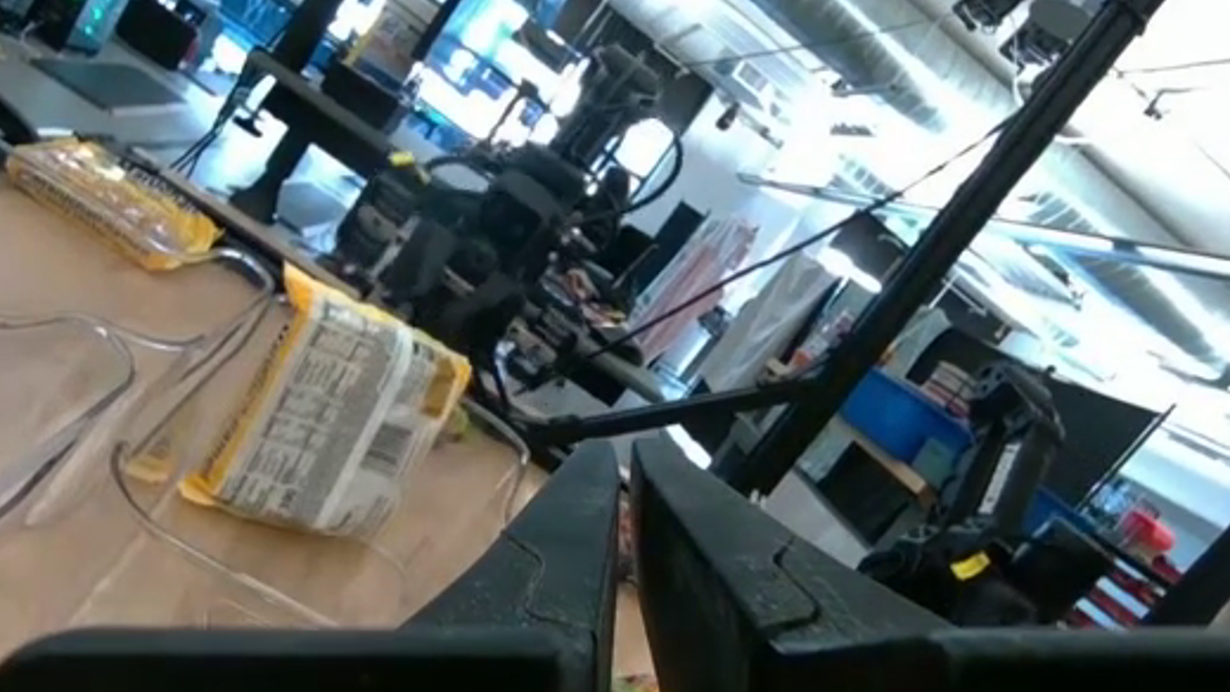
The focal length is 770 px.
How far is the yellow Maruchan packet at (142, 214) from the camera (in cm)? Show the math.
Actual size ≈ 14.9 cm
Edges: (34, 145), (202, 252)
Size in pixels = sqrt((202 - 34)^2 + (252 - 145)^2) = 199 px
Depth = focal length * actual size / size in pixels = 770 * 14.9 / 199 = 57.7 cm
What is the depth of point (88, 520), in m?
0.332
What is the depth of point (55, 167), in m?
0.587
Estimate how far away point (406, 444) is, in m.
0.392
